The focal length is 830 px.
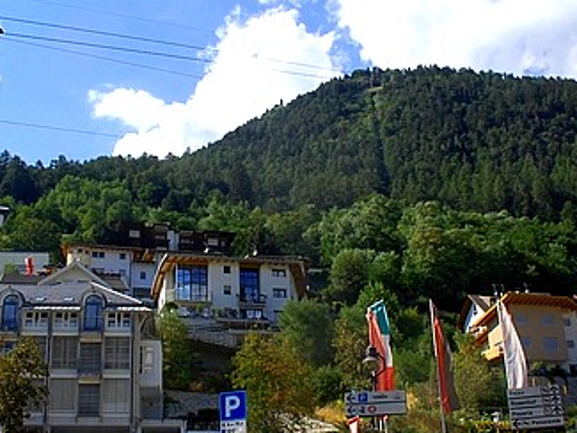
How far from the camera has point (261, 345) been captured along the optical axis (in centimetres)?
4093

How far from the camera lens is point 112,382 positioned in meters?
48.3

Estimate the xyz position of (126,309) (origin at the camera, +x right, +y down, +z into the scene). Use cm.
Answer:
(-975, 563, 4979)

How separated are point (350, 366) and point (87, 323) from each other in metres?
15.9

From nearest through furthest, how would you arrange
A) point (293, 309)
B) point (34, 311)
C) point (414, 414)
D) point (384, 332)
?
point (384, 332), point (414, 414), point (34, 311), point (293, 309)

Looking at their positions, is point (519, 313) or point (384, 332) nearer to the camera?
point (384, 332)

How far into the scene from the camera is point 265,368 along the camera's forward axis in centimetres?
3832

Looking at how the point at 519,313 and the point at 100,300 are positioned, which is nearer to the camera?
the point at 100,300

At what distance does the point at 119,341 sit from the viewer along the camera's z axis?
161ft

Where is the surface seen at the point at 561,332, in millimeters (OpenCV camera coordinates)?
(22155, 9471, 69445)

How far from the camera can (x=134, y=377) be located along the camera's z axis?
4827cm

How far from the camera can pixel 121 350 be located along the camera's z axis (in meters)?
49.0

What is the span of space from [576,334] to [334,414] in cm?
3271

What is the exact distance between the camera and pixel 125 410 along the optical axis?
4748cm

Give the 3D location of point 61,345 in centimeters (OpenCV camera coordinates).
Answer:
(-1358, 771, 4912)

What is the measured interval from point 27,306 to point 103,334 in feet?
17.3

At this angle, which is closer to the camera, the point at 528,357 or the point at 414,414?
the point at 414,414

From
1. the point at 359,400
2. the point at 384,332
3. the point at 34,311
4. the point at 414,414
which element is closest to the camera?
the point at 359,400

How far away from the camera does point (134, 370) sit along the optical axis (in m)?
48.4

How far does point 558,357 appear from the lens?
222 feet

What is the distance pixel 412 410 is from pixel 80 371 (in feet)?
64.9

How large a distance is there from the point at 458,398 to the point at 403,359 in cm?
706

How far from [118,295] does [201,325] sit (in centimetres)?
2334
